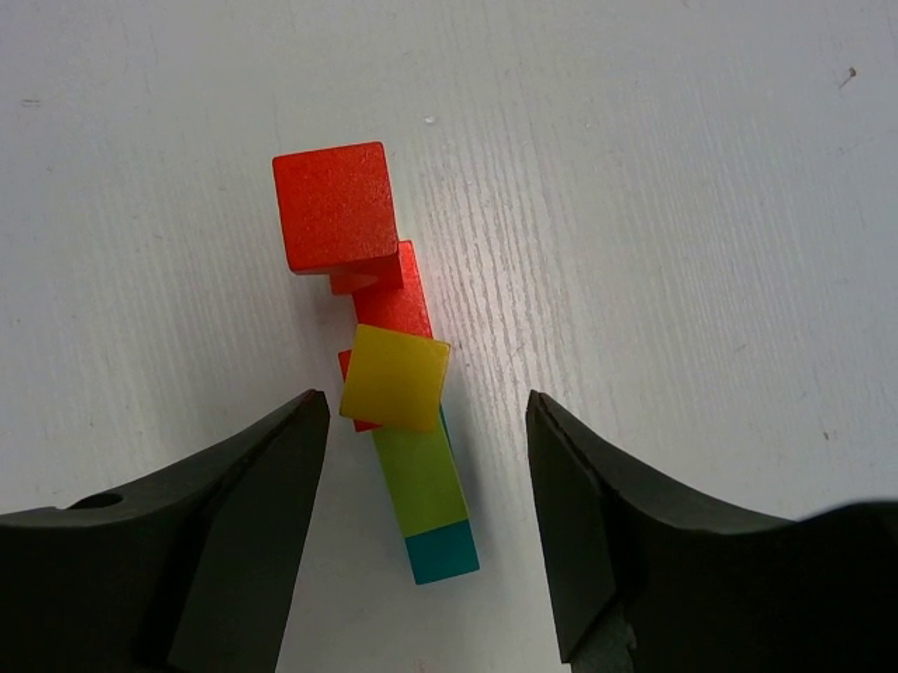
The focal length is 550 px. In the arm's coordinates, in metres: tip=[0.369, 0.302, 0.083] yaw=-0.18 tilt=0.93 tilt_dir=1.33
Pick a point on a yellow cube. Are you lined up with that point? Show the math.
Yellow cube: pixel (397, 370)
Going straight down, the gripper lands at: (426, 405)
Error right in the picture ≈ -0.008 m
Error up in the picture ≈ 0.010 m
Picture right, in the arm's axes = (cos(yaw), sin(yaw)) = (cos(-0.18), sin(-0.18)) = (0.984, -0.179)
Picture up, in the arm's axes = (-sin(yaw), cos(yaw)) = (0.179, 0.984)
Move = error right × picture right + error up × picture up = -0.008 × (0.984, -0.179) + 0.010 × (0.179, 0.984) = (-0.006, 0.011) m
Target = tip + move = (0.369, 0.302) + (-0.006, 0.011) = (0.363, 0.313) m
Length of the move = √((-0.006)² + 0.011²) = 0.013 m
Lined up (within 0.02 m)? 0.013 < 0.02, so yes
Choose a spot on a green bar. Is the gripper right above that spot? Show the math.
Green bar: pixel (416, 459)
Going straight down, the gripper lands at: (426, 405)
Error right in the picture ≈ -0.002 m
Error up in the picture ≈ -0.022 m
Picture right, in the arm's axes = (cos(yaw), sin(yaw)) = (cos(-0.18), sin(-0.18)) = (0.984, -0.179)
Picture up, in the arm's axes = (-sin(yaw), cos(yaw)) = (0.179, 0.984)
Move = error right × picture right + error up × picture up = -0.002 × (0.984, -0.179) + (-0.022) × (0.179, 0.984) = (-0.006, -0.021) m
Target = tip + move = (0.369, 0.302) + (-0.006, -0.021) = (0.363, 0.281) m
Length of the move = √((-0.006)² + (-0.021)²) = 0.022 m
Lined up (within 0.02 m)? 0.022 ≥ 0.02, so no
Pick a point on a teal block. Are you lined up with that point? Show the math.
Teal block: pixel (441, 553)
Going straight down, the gripper lands at: (426, 405)
Error right in the picture ≈ 0.008 m
Error up in the picture ≈ -0.059 m
Picture right, in the arm's axes = (cos(yaw), sin(yaw)) = (cos(-0.18), sin(-0.18)) = (0.984, -0.179)
Picture up, in the arm's axes = (-sin(yaw), cos(yaw)) = (0.179, 0.984)
Move = error right × picture right + error up × picture up = 0.008 × (0.984, -0.179) + (-0.059) × (0.179, 0.984) = (-0.003, -0.059) m
Target = tip + move = (0.369, 0.302) + (-0.003, -0.059) = (0.366, 0.243) m
Length of the move = √((-0.003)² + (-0.059)²) = 0.059 m
Lined up (within 0.02 m)? 0.059 ≥ 0.02, so no
